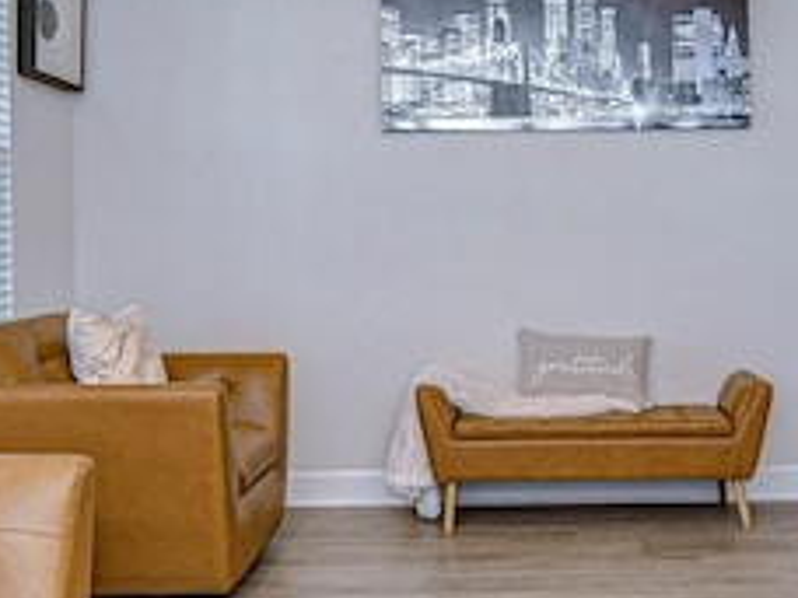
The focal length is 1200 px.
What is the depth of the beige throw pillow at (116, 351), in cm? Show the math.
Opposite edges: (66, 351), (162, 352)
Real span ≈ 33.4 cm
Span in the image = √((162 - 66)² + (352 - 351)²) = 96 px
Depth = focal length × real span / span in the image = 1200 × 33.4 / 96 = 417.5 cm
